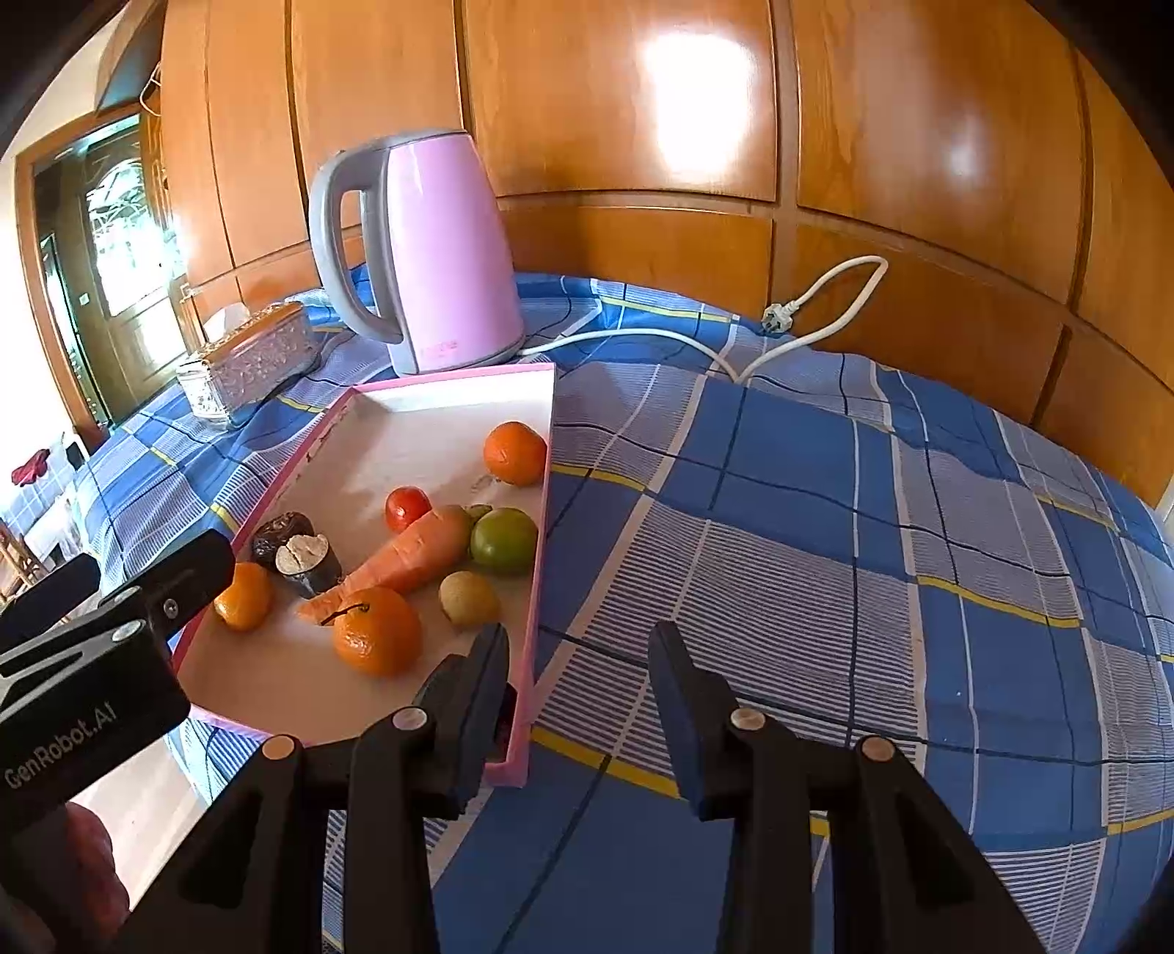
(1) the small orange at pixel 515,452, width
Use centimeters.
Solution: roughly 3.7 centimeters
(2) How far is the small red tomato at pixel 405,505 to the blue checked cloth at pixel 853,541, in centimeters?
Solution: roughly 26.5 centimeters
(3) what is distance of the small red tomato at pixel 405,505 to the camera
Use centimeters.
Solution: roughly 23.6 centimeters
